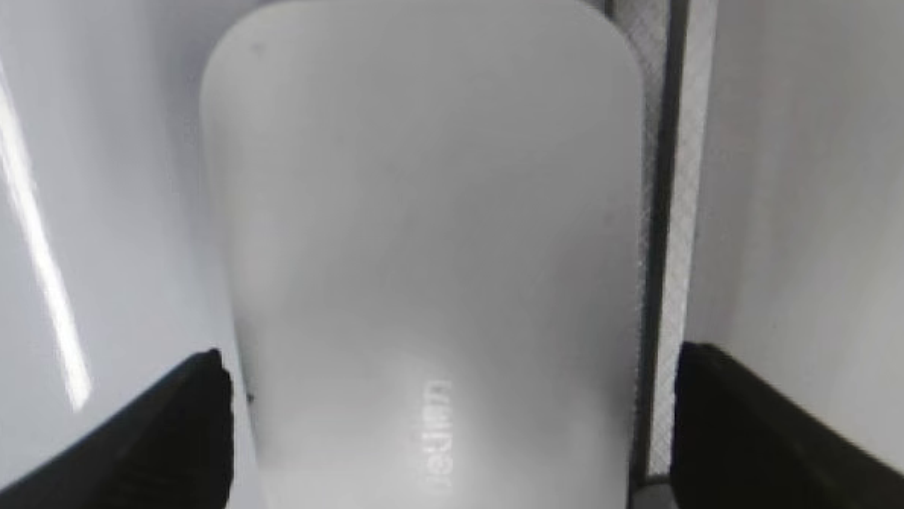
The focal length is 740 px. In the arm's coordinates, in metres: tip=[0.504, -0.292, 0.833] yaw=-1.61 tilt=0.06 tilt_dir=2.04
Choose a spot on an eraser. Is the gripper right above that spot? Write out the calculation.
Eraser: pixel (430, 313)
Going straight down, the gripper lands at: (449, 396)
Gap right in the image: about -0.003 m
Gap up in the image: about 0.015 m
Image right, in the arm's axes = (cos(yaw), sin(yaw)) = (cos(-1.61), sin(-1.61)) = (-0.039, -0.999)
Image up, in the arm's axes = (-sin(yaw), cos(yaw)) = (0.999, -0.039)
Move = gap right * image right + gap up * image up = -0.003 * (-0.039, -0.999) + 0.015 * (0.999, -0.039) = (0.015, 0.002) m
Target = tip + move = (0.504, -0.292) + (0.015, 0.002) = (0.519, -0.290) m
Distance to move = sqrt(0.015^2 + 0.002^2) = 0.015 m
Lined up (within 0.02 m)? 0.015 < 0.02, so yes
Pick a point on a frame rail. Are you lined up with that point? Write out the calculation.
Frame rail: pixel (664, 131)
Going straight down, the gripper lands at: (449, 396)
Gap right in the image: about 0.038 m
Gap up in the image: about 0.036 m
Image right, in the arm's axes = (cos(yaw), sin(yaw)) = (cos(-1.61), sin(-1.61)) = (-0.039, -0.999)
Image up, in the arm's axes = (-sin(yaw), cos(yaw)) = (0.999, -0.039)
Move = gap right * image right + gap up * image up = 0.038 * (-0.039, -0.999) + 0.036 * (0.999, -0.039) = (0.034, -0.039) m
Target = tip + move = (0.504, -0.292) + (0.034, -0.039) = (0.538, -0.331) m
Distance to move = sqrt(0.034^2 + (-0.039)^2) = 0.052 m
Lined up (within 0.02 m)? 0.052 >= 0.02, so no
